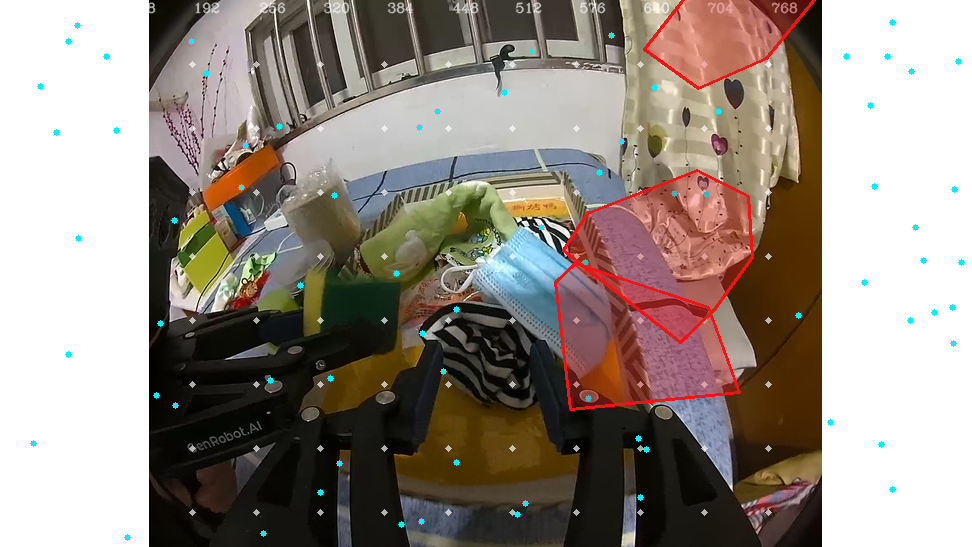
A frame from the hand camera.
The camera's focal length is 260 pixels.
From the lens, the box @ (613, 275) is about 164 millimeters away.
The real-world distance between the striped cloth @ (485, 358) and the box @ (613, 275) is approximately 105 millimeters.
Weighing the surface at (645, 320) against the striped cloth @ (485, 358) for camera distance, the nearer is the striped cloth @ (485, 358).
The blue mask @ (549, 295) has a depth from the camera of 132 millimeters.
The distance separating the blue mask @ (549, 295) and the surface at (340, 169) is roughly 741 millimeters.
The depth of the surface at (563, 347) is 122 millimeters.
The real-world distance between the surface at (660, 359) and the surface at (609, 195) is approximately 245 millimeters.
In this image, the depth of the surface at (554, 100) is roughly 465 millimeters.
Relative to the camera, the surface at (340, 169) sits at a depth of 618 millimeters.
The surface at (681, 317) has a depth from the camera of 159 millimeters.
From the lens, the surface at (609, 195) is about 309 millimeters away.
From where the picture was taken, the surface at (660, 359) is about 139 millimeters away.
